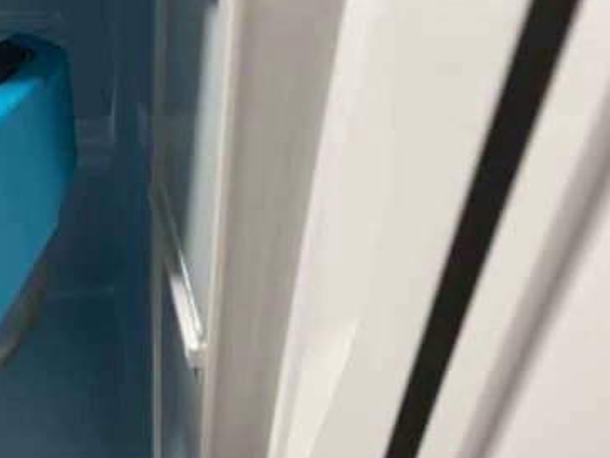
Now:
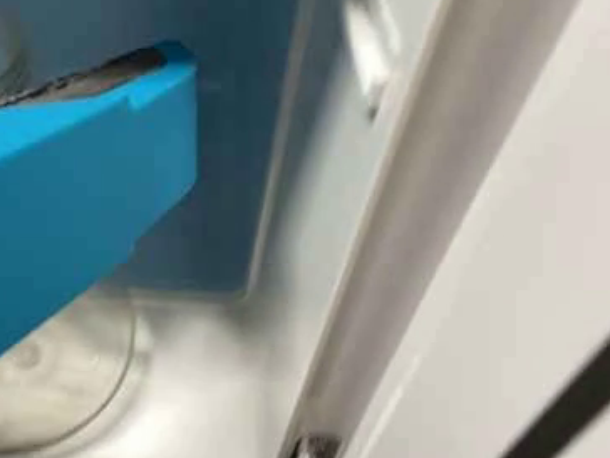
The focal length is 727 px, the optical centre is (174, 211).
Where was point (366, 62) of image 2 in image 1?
[186, 332]
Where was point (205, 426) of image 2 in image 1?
out of view
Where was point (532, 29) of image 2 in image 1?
[275, 320]
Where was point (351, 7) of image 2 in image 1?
[175, 282]
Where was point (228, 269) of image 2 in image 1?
out of view
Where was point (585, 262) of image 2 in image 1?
out of view
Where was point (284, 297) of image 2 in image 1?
out of view
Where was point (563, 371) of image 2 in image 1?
out of view
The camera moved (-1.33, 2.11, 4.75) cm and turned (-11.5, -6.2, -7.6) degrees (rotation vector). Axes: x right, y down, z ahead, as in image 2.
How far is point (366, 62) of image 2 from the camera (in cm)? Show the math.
Match in image 1: (186, 332)
Lens distortion: small
Corrected for the turn = (186, 332) rotated by (11.5, 6.2, 7.6) degrees = (258, 191)
Shift in y = 191 − 62 = 129 px
Pixels from centre = 191 − 211 = -20 px
Depth = (focal length × move down − pixels from centre × move ahead) ÷ shift = (727 × 2.11 − (-20) × 4.75) ÷ 129 = (1533.97 − (-95)) ÷ 129 = 1628.97 ÷ 129 = 12.6 cm
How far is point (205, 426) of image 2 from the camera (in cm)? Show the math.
Match in image 1: out of view, so can't triangulate
Depth ≈ 25.1 cm
